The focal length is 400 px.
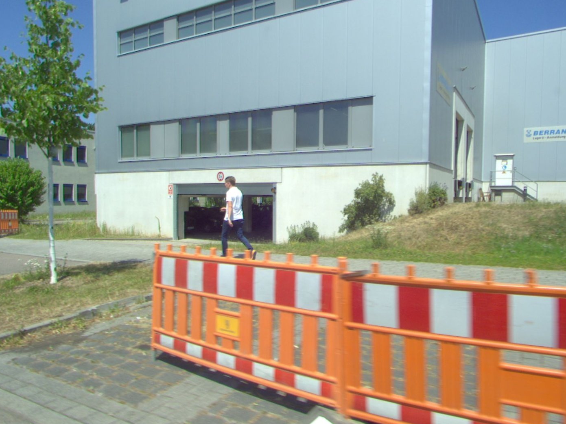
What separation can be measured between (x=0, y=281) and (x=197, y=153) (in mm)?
12095

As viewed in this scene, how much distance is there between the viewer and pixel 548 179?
86.9 feet

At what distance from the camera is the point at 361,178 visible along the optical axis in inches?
572

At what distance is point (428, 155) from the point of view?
1327 cm

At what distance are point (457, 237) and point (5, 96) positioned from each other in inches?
399

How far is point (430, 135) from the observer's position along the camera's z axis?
13347 millimetres

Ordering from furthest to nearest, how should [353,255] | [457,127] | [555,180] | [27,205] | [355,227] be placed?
[555,180]
[27,205]
[457,127]
[355,227]
[353,255]

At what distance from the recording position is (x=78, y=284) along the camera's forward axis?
7.05 m

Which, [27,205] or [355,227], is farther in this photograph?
[27,205]

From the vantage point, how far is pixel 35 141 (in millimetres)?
6899

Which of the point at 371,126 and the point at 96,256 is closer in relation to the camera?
the point at 96,256

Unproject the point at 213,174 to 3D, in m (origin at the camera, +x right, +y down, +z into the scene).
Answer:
(-3.13, -1.64, 18.33)

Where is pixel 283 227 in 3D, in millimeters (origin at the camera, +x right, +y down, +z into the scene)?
(17, 629, 16434)

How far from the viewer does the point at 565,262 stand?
736 centimetres

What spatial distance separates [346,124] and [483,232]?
6.66 m

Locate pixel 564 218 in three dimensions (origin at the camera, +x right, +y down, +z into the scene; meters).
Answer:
(7.41, 0.17, 10.13)

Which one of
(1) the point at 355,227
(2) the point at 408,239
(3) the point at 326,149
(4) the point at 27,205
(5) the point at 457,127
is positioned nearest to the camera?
(2) the point at 408,239

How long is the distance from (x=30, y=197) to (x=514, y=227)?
75.4ft

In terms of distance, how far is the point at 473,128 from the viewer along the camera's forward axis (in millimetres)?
22818

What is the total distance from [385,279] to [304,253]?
3494 millimetres

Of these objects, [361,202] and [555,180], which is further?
[555,180]

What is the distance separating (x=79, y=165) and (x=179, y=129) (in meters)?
22.5

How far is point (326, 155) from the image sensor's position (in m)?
15.3
